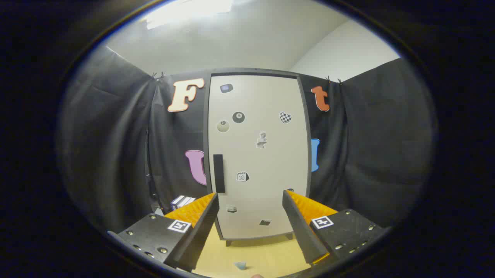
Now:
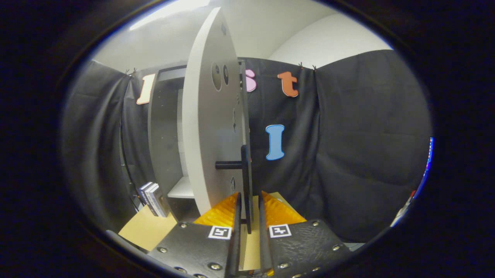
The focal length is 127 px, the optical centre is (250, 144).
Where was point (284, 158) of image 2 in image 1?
[319, 170]
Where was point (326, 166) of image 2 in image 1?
[354, 176]
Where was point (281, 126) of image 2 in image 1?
[317, 140]
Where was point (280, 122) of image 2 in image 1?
[315, 136]
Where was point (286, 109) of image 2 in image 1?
[320, 124]
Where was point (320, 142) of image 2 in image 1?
[348, 153]
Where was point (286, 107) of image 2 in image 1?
[320, 121]
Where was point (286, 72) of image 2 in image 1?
[317, 86]
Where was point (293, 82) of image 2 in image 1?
[324, 97]
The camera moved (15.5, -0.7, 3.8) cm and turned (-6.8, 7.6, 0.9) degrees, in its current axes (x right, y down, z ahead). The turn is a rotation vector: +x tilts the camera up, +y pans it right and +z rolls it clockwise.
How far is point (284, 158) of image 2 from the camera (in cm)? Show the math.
In image 1: (319, 170)
Lens distortion: too large to triangulate
Estimated depth ≈ 88.7 cm
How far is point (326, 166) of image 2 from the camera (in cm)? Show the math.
In image 1: (354, 176)
Lens distortion: too large to triangulate
Estimated depth ≈ 81.3 cm
